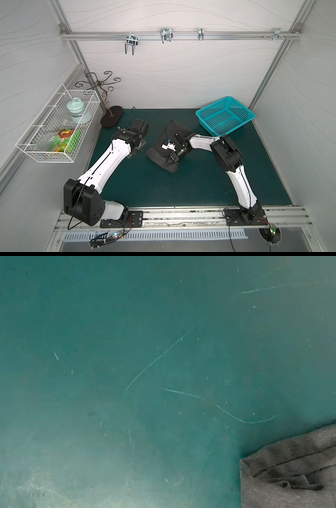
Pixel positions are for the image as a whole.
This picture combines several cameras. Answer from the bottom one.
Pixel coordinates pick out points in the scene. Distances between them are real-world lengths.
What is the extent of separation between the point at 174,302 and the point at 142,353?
0.052 m

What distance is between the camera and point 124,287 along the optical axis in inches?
10.74

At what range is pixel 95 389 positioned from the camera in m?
0.265

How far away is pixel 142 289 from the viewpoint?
0.273 metres

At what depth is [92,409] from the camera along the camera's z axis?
0.865 feet

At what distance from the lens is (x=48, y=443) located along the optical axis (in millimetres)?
262

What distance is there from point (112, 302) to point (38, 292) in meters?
0.063

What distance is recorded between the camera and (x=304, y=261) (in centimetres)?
27.3

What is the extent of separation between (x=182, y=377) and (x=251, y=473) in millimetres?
102

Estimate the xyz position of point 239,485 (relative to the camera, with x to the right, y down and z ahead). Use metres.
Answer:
(0.065, 0.087, 0.256)

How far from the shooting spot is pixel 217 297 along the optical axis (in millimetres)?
271

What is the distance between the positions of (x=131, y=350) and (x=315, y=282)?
0.184 m

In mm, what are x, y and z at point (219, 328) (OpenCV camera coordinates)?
(48, -46, 268)

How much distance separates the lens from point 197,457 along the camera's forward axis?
10.19 inches
